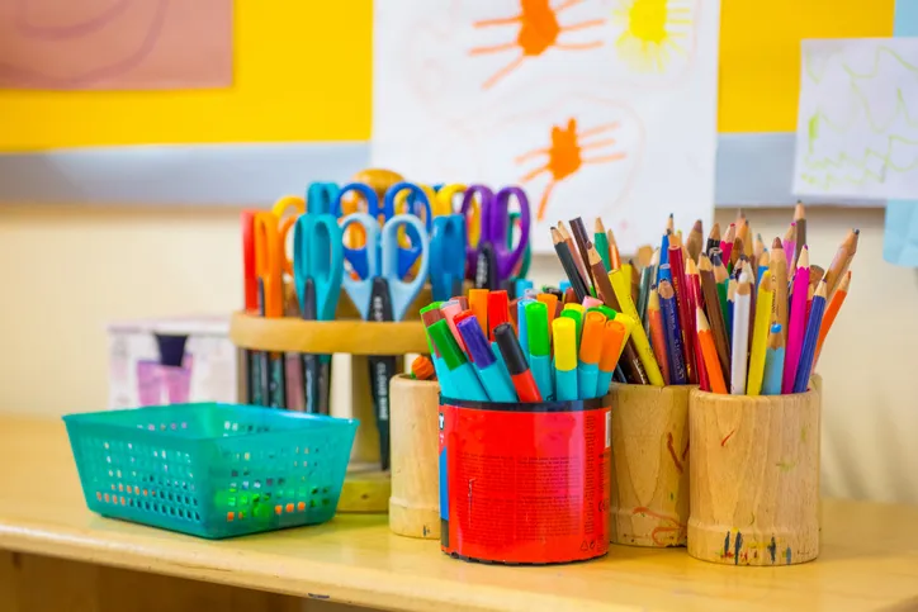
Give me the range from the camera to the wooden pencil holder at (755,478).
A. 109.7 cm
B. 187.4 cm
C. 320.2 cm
A

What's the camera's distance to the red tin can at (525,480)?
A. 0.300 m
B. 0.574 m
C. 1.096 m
C

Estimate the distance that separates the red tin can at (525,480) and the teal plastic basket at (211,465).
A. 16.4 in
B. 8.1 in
B

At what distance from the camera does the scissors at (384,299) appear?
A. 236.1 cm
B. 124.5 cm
B

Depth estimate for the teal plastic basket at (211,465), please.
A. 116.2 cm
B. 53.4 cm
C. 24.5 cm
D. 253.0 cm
A

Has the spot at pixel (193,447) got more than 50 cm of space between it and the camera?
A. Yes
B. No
A

